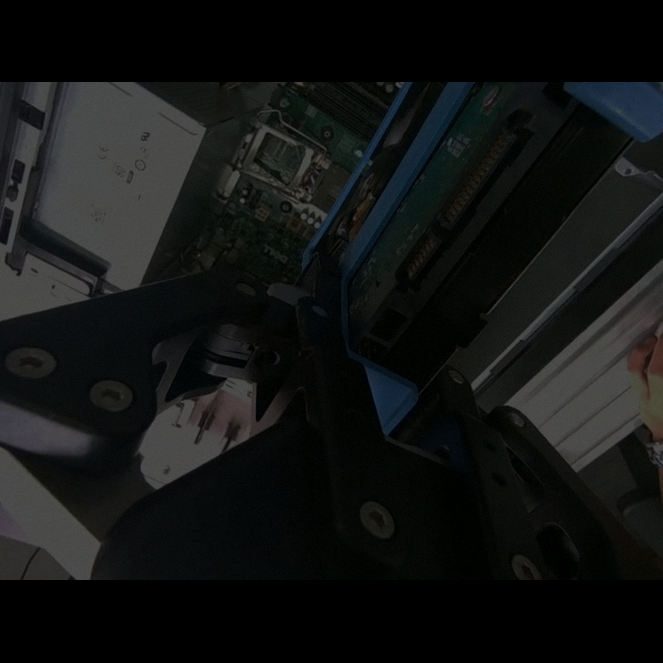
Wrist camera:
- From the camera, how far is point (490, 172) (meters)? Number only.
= 0.109
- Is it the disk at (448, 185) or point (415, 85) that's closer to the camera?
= disk at (448, 185)
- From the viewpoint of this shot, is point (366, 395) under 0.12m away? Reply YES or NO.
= YES.
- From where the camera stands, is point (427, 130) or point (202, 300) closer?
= point (202, 300)
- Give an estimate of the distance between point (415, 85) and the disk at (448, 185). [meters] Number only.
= 0.089
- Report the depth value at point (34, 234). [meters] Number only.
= 0.290
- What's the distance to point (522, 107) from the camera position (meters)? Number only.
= 0.103
